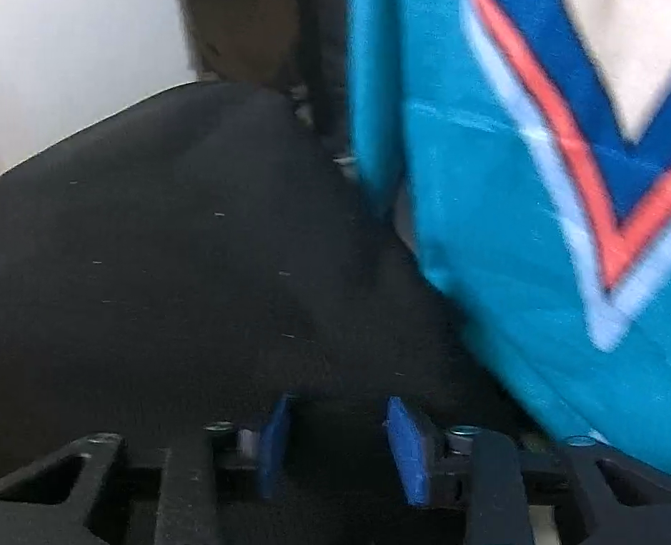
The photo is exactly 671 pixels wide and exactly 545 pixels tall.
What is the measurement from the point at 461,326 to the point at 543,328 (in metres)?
0.043

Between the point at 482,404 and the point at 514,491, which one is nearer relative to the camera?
the point at 514,491

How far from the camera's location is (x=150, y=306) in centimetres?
17.7

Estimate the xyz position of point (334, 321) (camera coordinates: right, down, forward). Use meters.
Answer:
(0.000, 0.016, 0.173)

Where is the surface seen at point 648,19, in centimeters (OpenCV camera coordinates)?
(5.7, -4.7, 7.6)

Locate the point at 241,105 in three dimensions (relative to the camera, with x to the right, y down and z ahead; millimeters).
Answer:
(-49, -86, 260)

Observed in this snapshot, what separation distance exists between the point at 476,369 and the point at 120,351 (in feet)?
0.391

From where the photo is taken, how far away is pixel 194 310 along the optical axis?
0.176 metres

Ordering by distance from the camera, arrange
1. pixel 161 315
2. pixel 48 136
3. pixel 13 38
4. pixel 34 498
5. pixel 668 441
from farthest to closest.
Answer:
1. pixel 48 136
2. pixel 13 38
3. pixel 161 315
4. pixel 668 441
5. pixel 34 498

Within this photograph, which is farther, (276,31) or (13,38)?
(276,31)

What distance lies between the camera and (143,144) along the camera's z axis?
24.5cm

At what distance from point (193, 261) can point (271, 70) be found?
478 millimetres

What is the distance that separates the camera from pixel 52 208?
213mm

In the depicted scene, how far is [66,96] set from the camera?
336mm

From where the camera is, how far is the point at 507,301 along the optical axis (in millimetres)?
156

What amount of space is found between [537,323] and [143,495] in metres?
0.114

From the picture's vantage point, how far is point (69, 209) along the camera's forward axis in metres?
0.212

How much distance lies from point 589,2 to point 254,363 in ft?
0.448

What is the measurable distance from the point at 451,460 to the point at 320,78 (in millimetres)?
477

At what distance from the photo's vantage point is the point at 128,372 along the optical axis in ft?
0.531

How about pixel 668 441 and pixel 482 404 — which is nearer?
pixel 668 441

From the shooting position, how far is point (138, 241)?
19.8cm

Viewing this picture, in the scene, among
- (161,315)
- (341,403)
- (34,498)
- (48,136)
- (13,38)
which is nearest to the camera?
(34,498)
